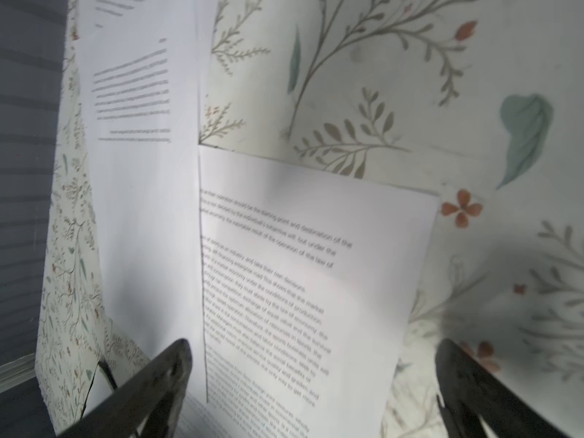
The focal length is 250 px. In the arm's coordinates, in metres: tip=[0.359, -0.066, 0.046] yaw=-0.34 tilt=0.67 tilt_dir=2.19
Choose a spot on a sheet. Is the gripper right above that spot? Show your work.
Sheet: pixel (316, 241)
Where the gripper would land: (349, 314)
Gap right in the picture: about -0.018 m
Gap up in the picture: about 0.034 m
Picture right, in the arm's axes = (cos(yaw), sin(yaw)) = (cos(-0.34), sin(-0.34)) = (0.943, -0.333)
Picture up, in the arm's axes = (-sin(yaw), cos(yaw)) = (0.333, 0.943)
Move = gap right * picture right + gap up * picture up = -0.018 * (0.943, -0.333) + 0.034 * (0.333, 0.943) = (-0.006, 0.038) m
Target = tip + move = (0.359, -0.066) + (-0.006, 0.038) = (0.353, -0.028) m
Length of the move = sqrt((-0.006)^2 + 0.038^2) = 0.038 m
Lined up (within 0.02 m)? 0.038 >= 0.02, so no
